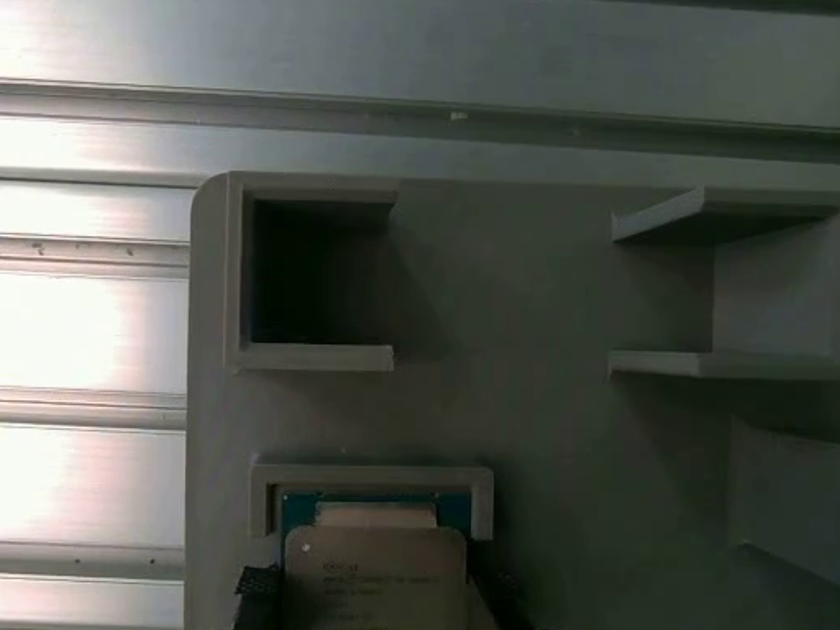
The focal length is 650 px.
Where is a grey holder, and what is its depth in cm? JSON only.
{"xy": [783, 245], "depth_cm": 14.1}
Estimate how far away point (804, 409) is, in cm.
16.8
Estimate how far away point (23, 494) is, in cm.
16.8
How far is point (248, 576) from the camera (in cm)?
14.5
